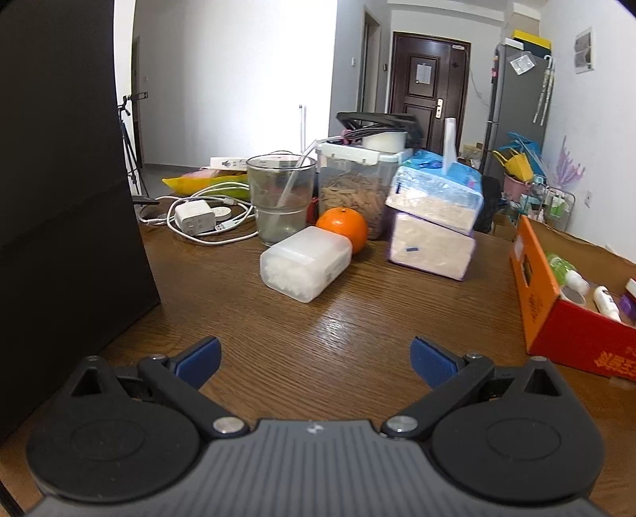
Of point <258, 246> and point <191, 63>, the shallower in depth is point <258, 246>.
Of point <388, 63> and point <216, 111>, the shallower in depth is point <216, 111>.
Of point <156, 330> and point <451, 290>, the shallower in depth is point <156, 330>.
